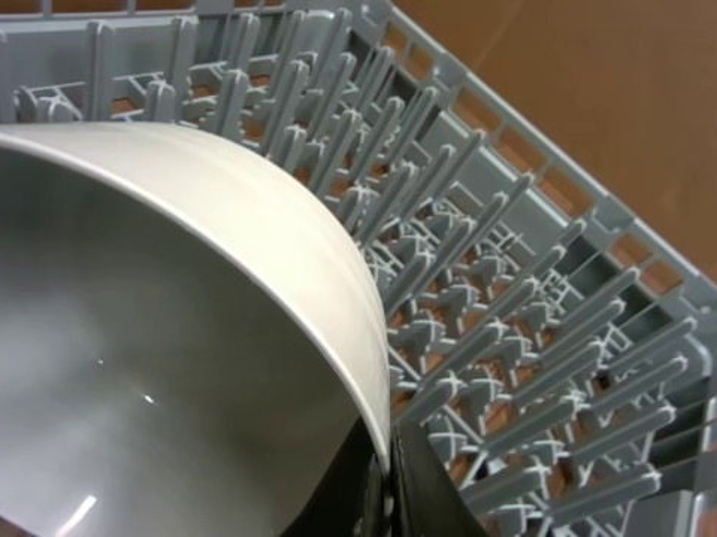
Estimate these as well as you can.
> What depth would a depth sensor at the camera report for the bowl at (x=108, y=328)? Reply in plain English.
The bowl at (x=108, y=328) lies at roughly 14.7 centimetres from the camera.
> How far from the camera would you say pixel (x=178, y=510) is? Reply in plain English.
The distance between the lens and pixel (x=178, y=510) is 14.2 centimetres.
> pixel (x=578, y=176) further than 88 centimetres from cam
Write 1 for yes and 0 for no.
0
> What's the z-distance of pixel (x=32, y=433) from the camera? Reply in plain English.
Looking through the camera, pixel (x=32, y=433) is about 14.0 centimetres away.
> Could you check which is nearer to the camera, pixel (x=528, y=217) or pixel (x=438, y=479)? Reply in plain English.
From the camera's viewpoint, the closer of pixel (x=528, y=217) and pixel (x=438, y=479) is pixel (x=438, y=479).
